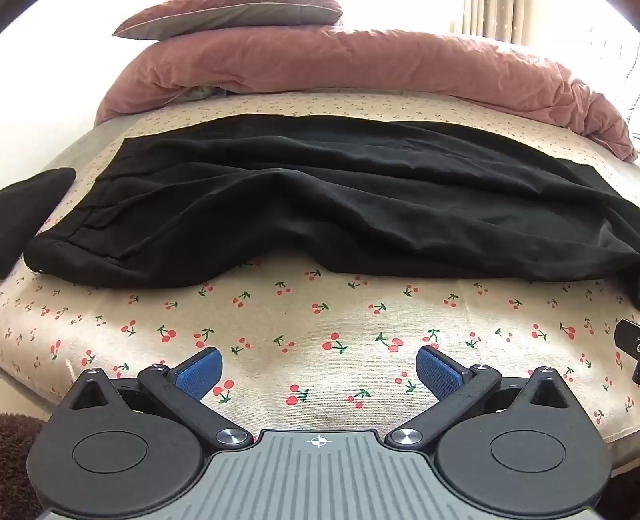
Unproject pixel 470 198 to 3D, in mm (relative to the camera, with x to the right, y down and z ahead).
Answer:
(157, -82, 280)

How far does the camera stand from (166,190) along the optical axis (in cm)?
26.6

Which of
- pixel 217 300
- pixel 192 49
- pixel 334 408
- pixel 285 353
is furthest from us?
pixel 192 49

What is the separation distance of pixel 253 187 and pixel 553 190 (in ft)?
1.175

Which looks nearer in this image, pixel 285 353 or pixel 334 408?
pixel 334 408

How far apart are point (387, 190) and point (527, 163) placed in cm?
27.4

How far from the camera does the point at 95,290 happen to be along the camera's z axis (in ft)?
0.702

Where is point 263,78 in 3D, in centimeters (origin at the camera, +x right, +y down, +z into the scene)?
(-13.8, -46.4, 58.0)

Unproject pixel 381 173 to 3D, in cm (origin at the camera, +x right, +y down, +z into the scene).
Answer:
(6.3, -11.0, 30.3)

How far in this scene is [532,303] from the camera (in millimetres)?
192

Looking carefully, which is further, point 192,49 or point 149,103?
point 149,103

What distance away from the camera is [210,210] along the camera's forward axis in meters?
0.212

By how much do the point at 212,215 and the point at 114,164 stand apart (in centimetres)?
33.1

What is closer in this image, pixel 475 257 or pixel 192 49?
pixel 475 257

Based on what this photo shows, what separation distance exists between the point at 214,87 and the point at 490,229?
0.738 m

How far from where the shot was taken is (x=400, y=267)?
21.5 centimetres

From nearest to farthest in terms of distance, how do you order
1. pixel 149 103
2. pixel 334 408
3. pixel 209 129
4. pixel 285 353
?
pixel 334 408
pixel 285 353
pixel 209 129
pixel 149 103

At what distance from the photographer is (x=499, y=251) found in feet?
0.675

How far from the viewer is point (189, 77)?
1.853 ft

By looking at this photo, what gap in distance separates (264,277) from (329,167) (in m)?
0.158

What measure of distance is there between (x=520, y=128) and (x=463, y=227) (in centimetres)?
56.1

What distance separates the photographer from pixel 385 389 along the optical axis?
15.7cm

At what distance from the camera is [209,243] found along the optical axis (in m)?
0.214
